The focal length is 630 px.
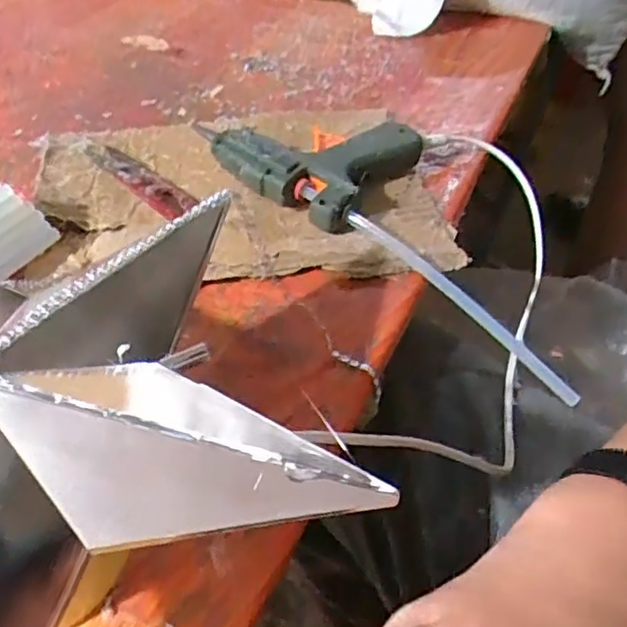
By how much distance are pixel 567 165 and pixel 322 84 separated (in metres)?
1.258

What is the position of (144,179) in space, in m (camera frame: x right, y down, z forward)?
(-0.114, -0.090, 0.422)

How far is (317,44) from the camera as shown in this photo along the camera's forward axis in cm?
58.2

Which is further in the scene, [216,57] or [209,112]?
[216,57]

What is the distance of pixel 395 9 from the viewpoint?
2.222ft

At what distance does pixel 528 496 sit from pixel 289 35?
0.459 meters

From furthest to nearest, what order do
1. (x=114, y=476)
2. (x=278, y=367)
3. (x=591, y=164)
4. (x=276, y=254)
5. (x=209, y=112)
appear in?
(x=591, y=164), (x=209, y=112), (x=276, y=254), (x=278, y=367), (x=114, y=476)

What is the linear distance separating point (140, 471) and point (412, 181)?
31.3 cm

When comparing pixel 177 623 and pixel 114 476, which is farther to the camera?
pixel 177 623

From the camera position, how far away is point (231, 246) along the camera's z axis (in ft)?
1.240

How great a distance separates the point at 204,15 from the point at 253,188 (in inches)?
12.26

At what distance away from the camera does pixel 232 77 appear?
20.91 inches

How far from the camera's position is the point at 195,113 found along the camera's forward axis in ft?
1.671

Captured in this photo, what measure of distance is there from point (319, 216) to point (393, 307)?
3.00 inches

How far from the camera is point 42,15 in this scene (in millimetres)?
636

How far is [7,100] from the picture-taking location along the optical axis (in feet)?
1.675

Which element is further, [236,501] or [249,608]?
[249,608]

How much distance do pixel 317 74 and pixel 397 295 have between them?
0.925 feet

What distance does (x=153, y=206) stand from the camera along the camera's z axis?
1.332 ft

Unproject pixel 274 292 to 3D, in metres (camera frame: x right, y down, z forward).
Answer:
(-0.023, -0.012, 0.369)

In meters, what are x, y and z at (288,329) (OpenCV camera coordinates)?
(-0.014, 0.009, 0.346)

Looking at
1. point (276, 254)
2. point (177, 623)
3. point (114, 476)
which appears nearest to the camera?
point (114, 476)

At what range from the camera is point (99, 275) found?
239 mm
